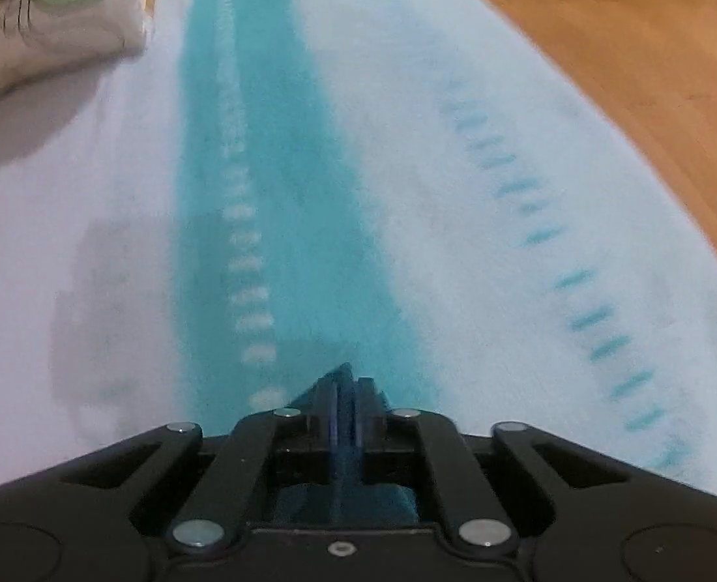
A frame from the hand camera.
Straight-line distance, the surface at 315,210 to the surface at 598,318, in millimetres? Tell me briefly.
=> The real-world distance between the surface at 315,210 and the surface at 598,318 is approximately 148 mm.
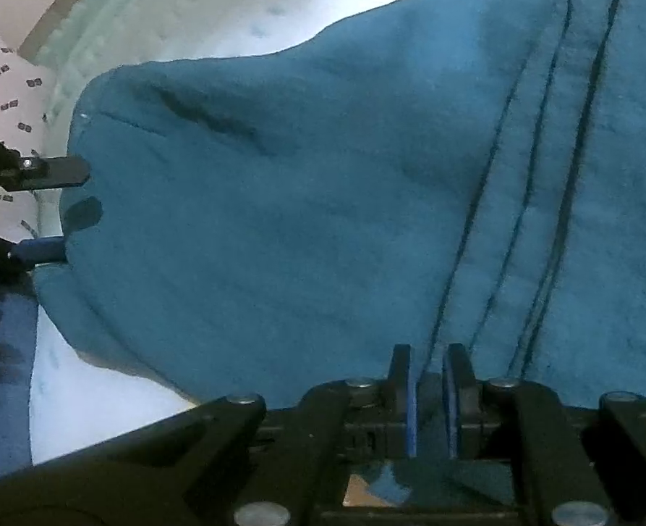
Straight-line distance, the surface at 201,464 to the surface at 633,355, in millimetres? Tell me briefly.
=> The real-world distance between the surface at 201,464 and the surface at 633,355 is approximately 123 mm.
